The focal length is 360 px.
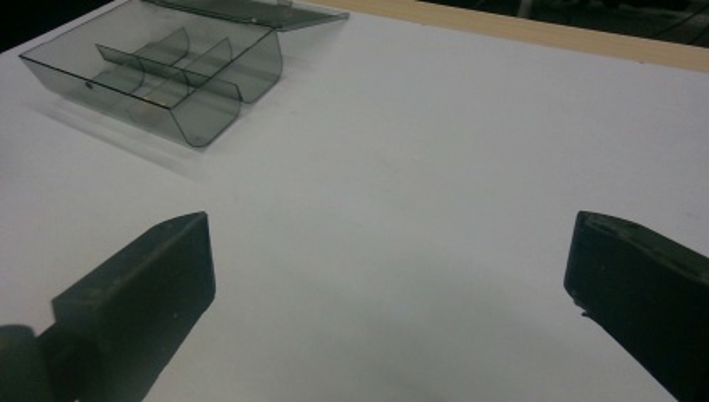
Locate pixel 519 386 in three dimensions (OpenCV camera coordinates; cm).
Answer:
(7.5, 8.5, 16.5)

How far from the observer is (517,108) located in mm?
289

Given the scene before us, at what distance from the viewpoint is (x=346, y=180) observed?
25.1 centimetres

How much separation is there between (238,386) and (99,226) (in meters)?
0.150

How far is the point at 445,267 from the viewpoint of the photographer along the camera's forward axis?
0.205m

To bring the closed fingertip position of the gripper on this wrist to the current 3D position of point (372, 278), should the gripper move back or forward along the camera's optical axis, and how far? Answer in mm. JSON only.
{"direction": "forward", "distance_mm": 91}

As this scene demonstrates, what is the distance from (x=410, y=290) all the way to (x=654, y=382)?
115 millimetres

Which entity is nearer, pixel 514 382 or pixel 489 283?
pixel 514 382

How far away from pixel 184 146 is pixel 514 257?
9.79 inches

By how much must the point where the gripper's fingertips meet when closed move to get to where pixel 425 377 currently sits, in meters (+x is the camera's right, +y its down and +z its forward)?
(0.025, 0.076, 0.057)

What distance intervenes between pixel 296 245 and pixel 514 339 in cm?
12.8

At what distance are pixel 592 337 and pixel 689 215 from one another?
0.111 m

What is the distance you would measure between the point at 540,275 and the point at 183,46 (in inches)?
14.83

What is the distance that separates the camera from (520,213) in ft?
0.737

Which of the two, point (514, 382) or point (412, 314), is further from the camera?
point (412, 314)

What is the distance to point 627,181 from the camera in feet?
0.772

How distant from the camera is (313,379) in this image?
172mm

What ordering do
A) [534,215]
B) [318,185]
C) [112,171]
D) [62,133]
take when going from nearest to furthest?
[534,215] → [318,185] → [112,171] → [62,133]

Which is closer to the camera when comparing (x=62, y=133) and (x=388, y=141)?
(x=388, y=141)

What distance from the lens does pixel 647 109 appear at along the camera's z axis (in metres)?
0.278

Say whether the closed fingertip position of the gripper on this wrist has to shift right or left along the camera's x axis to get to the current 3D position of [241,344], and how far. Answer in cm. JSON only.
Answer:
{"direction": "left", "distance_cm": 6.6}

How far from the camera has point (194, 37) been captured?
1.195 feet

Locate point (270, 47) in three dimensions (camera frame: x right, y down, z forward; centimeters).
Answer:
(-7.1, -12.9, 30.6)

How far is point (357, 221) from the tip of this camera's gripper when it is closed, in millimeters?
117

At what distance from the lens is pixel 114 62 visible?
0.353 meters

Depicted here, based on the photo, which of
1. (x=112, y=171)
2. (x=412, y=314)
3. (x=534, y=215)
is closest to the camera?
(x=412, y=314)

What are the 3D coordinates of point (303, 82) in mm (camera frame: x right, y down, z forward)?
(-46, -107, 330)
